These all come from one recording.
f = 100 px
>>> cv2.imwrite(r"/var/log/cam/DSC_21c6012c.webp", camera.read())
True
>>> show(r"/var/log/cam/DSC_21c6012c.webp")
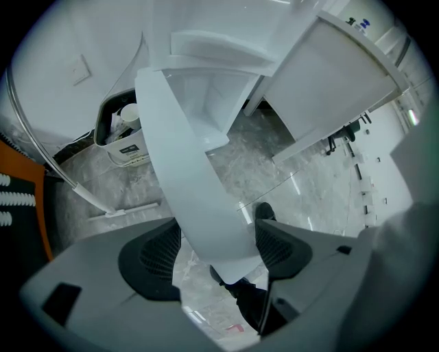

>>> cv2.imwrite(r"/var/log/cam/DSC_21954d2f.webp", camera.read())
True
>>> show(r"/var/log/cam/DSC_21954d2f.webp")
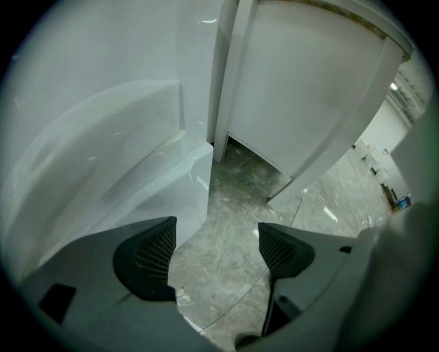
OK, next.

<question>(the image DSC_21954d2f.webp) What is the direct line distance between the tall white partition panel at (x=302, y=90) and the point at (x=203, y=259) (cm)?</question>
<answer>Estimated: 64.4 cm.</answer>
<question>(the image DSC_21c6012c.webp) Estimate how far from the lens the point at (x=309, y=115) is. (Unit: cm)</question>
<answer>Estimated at 37.4 cm.</answer>
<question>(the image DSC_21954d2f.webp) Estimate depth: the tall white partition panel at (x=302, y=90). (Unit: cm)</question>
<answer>19.3 cm or so.</answer>
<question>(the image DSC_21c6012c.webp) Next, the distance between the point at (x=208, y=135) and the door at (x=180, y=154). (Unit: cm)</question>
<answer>The distance is about 43.3 cm.</answer>
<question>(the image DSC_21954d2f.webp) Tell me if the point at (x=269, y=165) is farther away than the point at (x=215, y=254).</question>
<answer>yes</answer>
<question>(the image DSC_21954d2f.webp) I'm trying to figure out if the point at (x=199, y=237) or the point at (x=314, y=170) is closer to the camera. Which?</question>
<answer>the point at (x=314, y=170)</answer>
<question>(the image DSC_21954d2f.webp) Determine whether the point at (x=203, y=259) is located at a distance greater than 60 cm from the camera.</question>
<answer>no</answer>
